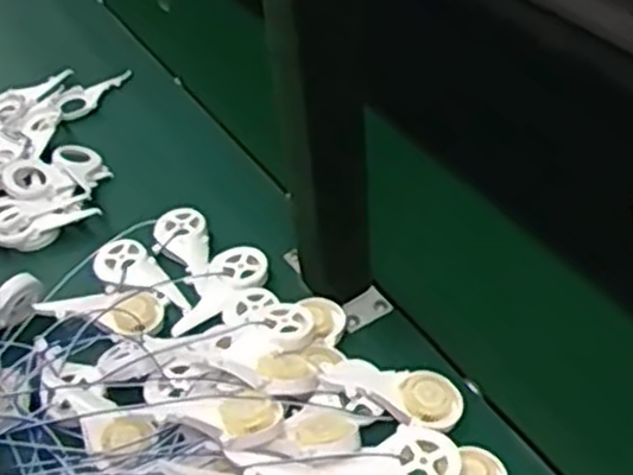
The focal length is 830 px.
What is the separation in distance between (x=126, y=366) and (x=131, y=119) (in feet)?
1.126

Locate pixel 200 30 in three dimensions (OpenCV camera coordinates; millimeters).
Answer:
(-152, -271, 1080)

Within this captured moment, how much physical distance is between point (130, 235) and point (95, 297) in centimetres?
6.4

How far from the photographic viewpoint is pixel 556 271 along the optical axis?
850 millimetres

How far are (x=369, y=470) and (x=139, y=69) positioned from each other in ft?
1.789

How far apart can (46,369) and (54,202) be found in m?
0.206

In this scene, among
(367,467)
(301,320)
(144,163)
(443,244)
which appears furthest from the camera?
(443,244)

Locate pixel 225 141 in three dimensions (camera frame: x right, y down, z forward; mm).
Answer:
(-85, -89, 765)

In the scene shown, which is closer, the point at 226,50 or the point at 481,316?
the point at 481,316

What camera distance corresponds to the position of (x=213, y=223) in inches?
27.39

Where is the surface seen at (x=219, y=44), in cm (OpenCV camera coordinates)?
(-12.8, -25.3, 108.2)

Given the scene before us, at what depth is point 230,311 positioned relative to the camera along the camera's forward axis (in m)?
0.618

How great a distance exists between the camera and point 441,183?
0.840 m

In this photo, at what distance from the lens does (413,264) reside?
2.829 feet

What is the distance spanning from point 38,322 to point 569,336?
0.516 m

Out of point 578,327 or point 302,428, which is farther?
point 578,327

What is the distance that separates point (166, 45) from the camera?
107.5cm

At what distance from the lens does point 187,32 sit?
1.079 m

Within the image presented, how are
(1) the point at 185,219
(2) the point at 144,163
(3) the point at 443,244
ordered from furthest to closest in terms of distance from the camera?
1. (3) the point at 443,244
2. (2) the point at 144,163
3. (1) the point at 185,219

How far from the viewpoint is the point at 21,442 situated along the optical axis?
533 mm

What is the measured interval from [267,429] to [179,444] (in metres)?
0.061

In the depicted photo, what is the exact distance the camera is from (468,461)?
0.504 metres

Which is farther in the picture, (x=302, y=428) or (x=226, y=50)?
(x=226, y=50)
